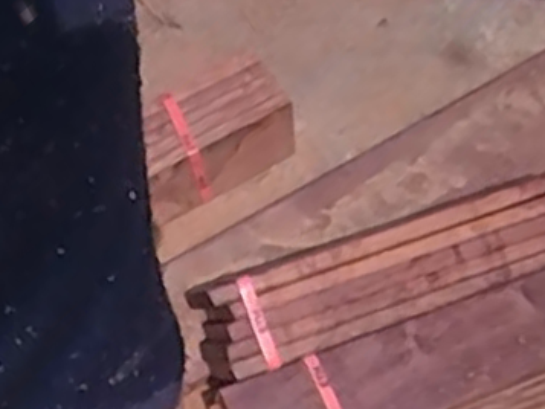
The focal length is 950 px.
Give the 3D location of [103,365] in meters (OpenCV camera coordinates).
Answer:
(-0.032, 0.030, 0.176)

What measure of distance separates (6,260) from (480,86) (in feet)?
2.311

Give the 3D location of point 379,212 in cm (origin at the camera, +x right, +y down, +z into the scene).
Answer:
(7.9, 0.7, 70.8)

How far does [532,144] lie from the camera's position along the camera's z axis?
773 mm

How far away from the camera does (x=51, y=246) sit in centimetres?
15.6

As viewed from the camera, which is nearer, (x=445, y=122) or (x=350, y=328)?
(x=350, y=328)

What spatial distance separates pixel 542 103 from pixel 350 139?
0.162m

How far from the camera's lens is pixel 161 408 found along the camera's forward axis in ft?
0.630

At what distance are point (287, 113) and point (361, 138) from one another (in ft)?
0.291

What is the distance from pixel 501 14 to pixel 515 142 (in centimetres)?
15.4

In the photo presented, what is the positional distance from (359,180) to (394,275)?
0.403 ft

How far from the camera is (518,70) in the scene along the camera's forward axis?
0.812 m

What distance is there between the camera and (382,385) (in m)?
0.594

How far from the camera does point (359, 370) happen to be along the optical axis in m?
0.598

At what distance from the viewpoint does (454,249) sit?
2.105 feet

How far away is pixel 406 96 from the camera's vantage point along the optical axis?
0.799 m

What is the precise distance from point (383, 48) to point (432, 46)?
0.144 feet

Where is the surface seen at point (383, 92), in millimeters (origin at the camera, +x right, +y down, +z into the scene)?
(93, -93, 804)

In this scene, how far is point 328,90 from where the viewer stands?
0.809 meters
